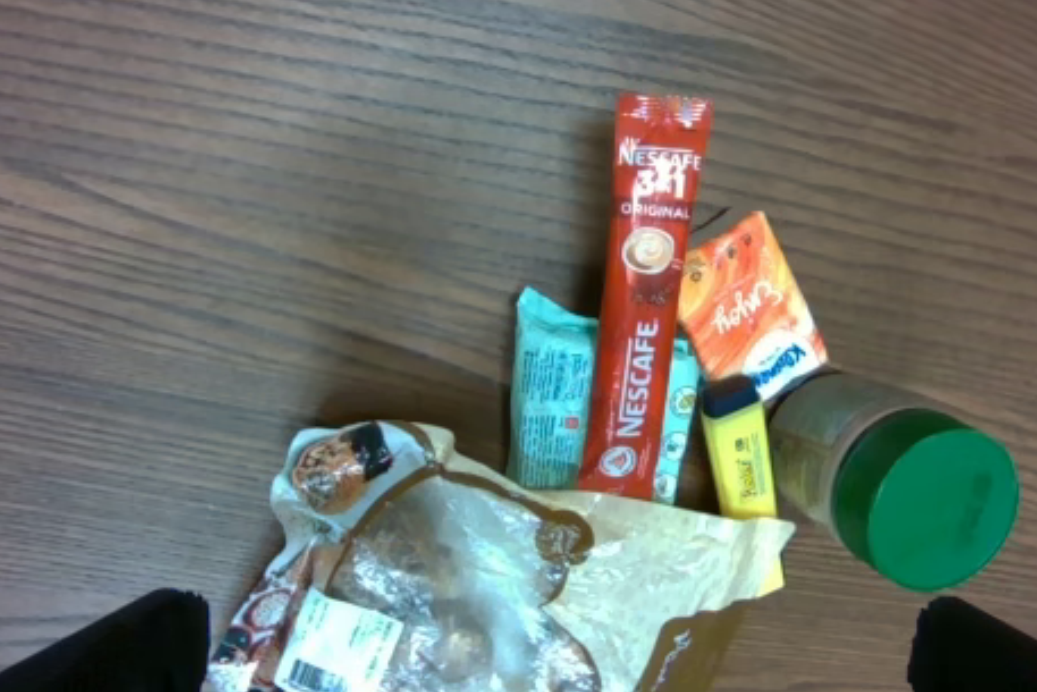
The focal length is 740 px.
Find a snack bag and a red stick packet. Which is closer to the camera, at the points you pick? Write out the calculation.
Snack bag: at (747, 323), depth ≈ 30.0 cm
Red stick packet: at (663, 123), depth ≈ 25.1 cm
Depths: 25.1 < 30.0
Closer: red stick packet
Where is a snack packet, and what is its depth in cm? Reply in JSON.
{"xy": [466, 593], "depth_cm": 29.5}
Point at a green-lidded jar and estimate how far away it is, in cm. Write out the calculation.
Location: (899, 477)
Opposite edges: (847, 548), (934, 404)
Apparent size = √((934 − 847)² + (548 − 404)²) = 168 px
Real size ≈ 6.3 cm
Distance = focal length × real size ÷ apparent size = 740 × 6.3 ÷ 168 = 27.8 cm
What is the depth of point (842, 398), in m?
0.304
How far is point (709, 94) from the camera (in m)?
0.299
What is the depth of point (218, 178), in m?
0.268
